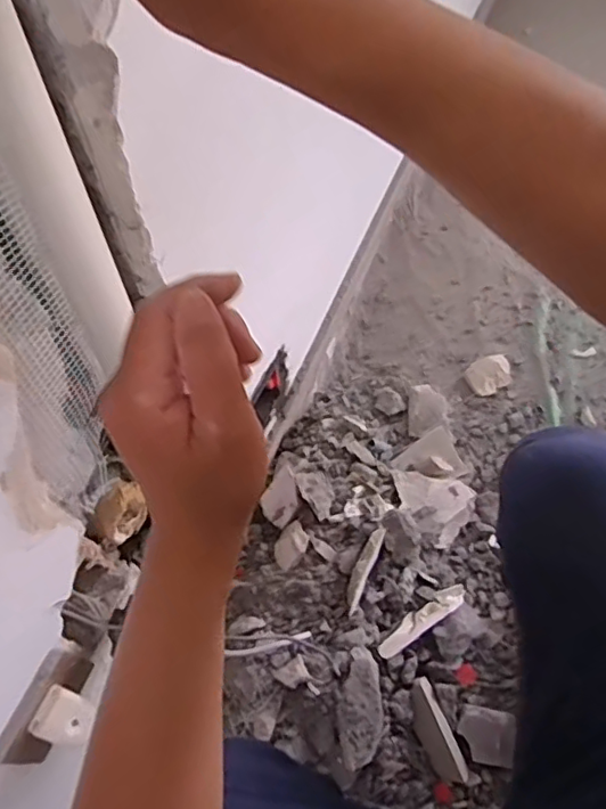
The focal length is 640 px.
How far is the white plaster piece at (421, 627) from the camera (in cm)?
84.9
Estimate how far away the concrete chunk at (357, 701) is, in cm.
78.1
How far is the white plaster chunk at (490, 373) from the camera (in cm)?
107.0
